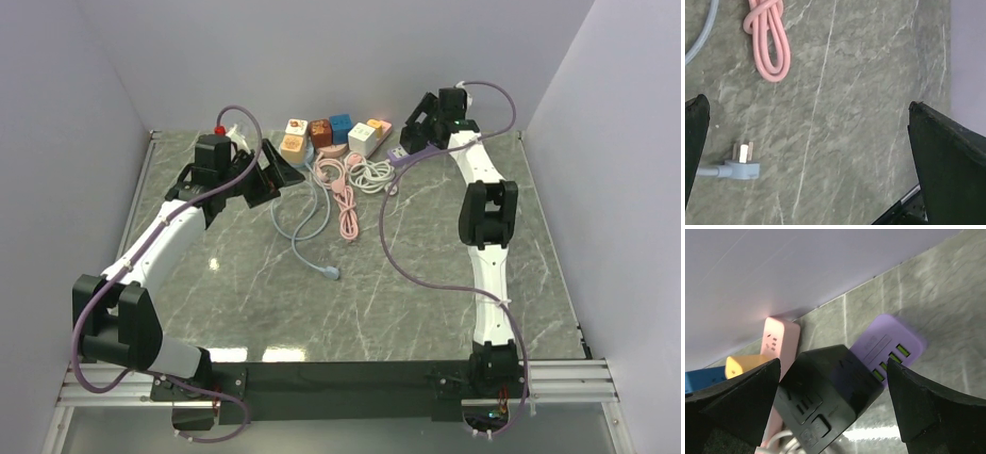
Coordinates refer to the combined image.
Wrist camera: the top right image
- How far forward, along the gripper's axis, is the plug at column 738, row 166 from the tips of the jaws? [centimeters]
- Approx. 5.9 cm
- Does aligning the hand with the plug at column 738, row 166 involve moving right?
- No
